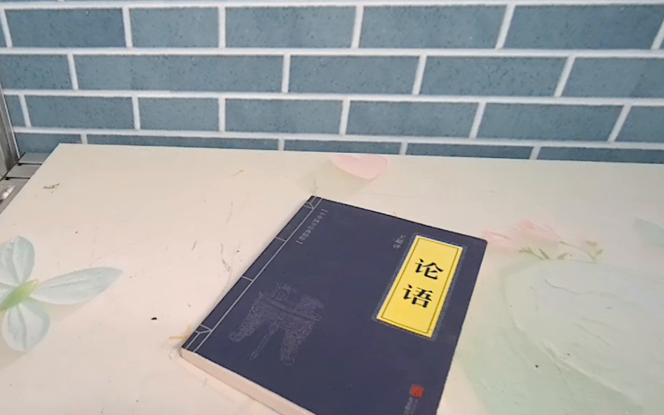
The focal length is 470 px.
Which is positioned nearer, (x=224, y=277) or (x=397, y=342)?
(x=397, y=342)

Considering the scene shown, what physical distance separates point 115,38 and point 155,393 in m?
0.335

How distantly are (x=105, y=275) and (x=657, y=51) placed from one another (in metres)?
0.492

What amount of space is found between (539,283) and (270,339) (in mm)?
186

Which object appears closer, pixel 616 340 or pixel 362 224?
pixel 616 340

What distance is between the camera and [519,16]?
1.533 feet

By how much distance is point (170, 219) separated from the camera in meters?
0.354

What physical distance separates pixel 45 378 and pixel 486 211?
341 mm

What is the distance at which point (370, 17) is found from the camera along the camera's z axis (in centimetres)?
45.0

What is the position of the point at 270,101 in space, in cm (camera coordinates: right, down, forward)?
(-6.5, -10.0, 47.7)

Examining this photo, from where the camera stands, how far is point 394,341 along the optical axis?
0.924ft

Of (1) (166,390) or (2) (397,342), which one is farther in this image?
(2) (397,342)

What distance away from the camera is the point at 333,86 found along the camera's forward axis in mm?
477

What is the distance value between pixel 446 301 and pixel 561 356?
62mm

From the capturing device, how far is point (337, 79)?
0.475 meters

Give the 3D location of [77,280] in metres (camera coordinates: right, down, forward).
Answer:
(-0.172, 0.047, 0.289)

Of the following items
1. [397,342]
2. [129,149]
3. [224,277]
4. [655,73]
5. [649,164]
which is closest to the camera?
[397,342]

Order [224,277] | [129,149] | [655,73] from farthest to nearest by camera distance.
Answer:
1. [655,73]
2. [129,149]
3. [224,277]

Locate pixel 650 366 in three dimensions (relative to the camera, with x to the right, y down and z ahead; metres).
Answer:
(0.163, 0.080, 0.312)

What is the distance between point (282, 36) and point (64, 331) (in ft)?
1.027

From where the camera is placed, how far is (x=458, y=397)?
0.889 ft

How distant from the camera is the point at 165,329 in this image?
10.56 inches

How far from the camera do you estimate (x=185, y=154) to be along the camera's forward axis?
1.440 ft
